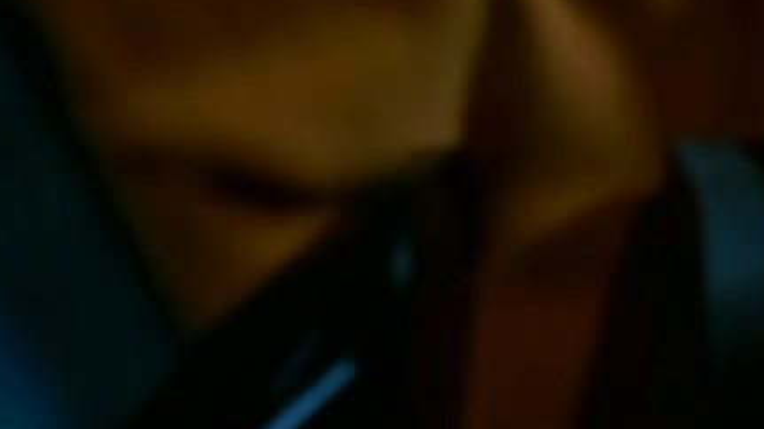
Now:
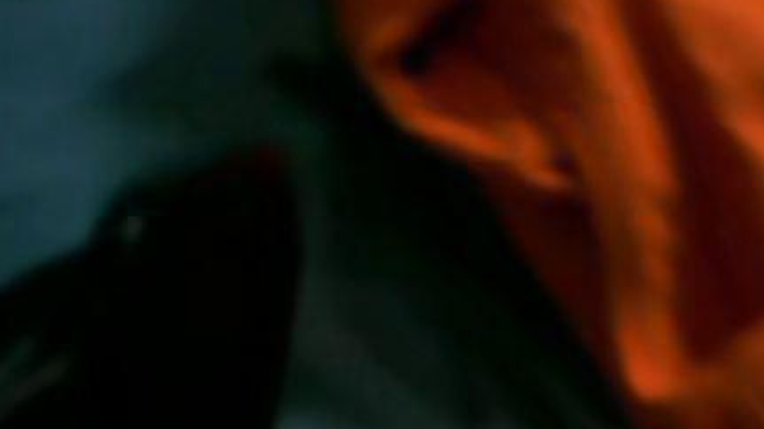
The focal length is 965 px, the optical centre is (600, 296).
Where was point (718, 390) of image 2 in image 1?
moved
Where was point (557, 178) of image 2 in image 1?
moved
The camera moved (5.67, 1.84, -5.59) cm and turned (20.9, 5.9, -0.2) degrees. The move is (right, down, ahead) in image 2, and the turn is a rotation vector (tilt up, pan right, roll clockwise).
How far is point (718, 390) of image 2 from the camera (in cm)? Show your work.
Same point in image 1: it moved, so can't triangulate
Depth ≈ 16.0 cm
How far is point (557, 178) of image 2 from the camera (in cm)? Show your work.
Same point in image 1: it moved, so can't triangulate
Depth ≈ 17.0 cm
